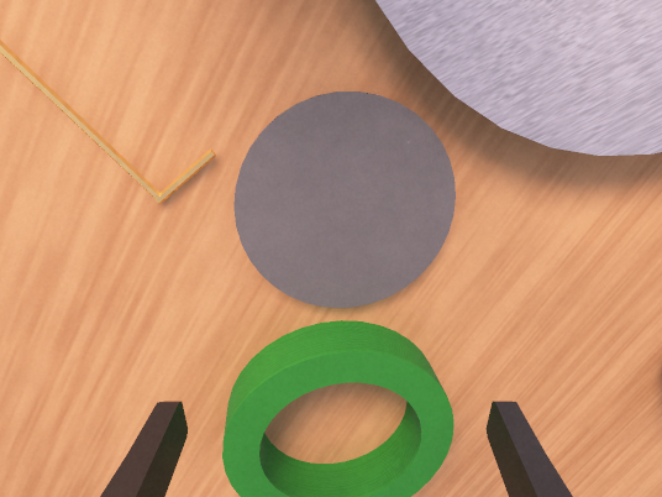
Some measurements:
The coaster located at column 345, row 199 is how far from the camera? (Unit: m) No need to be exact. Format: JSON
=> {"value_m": 0.17}
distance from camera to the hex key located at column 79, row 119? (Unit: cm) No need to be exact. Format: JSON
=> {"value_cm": 15}
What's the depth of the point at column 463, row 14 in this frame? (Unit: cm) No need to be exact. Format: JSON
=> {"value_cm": 14}
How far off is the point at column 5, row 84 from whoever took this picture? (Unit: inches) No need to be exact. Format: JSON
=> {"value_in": 6}
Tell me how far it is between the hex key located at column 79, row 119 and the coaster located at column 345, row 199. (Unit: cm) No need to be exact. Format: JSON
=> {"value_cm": 10}
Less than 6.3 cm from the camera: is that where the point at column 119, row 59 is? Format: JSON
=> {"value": false}
